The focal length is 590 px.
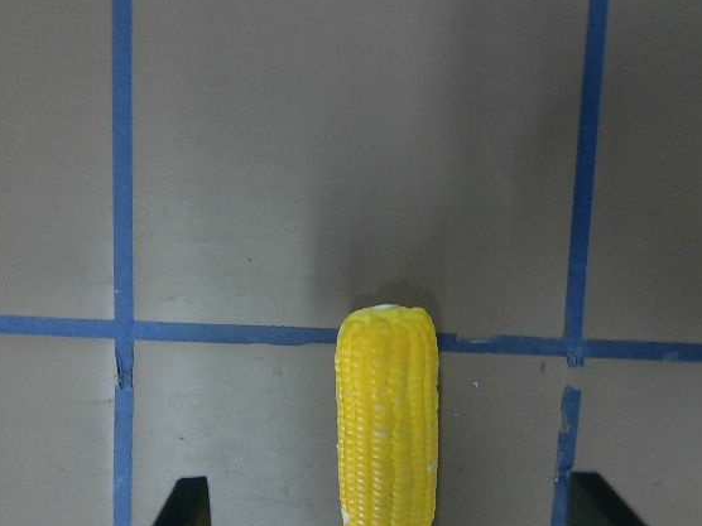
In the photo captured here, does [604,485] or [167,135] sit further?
[167,135]

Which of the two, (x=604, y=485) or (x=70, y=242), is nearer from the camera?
(x=604, y=485)

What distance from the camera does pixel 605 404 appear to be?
31.5 centimetres

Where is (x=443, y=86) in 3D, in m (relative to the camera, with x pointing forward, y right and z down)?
(0.298, 0.047, -0.089)

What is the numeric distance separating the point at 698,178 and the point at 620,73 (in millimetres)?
68

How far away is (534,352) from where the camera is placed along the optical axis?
12.26 inches

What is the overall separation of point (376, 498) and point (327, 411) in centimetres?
5.7

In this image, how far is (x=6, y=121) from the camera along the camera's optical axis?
29.5cm

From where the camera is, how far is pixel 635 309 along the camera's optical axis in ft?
1.02

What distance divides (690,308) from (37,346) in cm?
34.5

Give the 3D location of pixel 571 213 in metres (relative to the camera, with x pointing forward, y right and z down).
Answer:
(0.305, 0.113, -0.025)

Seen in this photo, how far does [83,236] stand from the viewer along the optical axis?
301 mm

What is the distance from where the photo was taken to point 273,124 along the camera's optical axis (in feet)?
0.98

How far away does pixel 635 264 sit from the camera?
1.011ft

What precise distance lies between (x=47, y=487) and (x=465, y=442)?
0.23m

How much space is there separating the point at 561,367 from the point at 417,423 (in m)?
0.10

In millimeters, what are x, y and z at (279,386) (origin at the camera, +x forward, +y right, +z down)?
(311, -38, 66)

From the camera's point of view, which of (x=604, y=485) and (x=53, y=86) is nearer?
(x=604, y=485)

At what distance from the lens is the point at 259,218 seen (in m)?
0.30

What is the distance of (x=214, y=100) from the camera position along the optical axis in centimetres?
29.6

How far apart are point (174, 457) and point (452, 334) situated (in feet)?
0.54
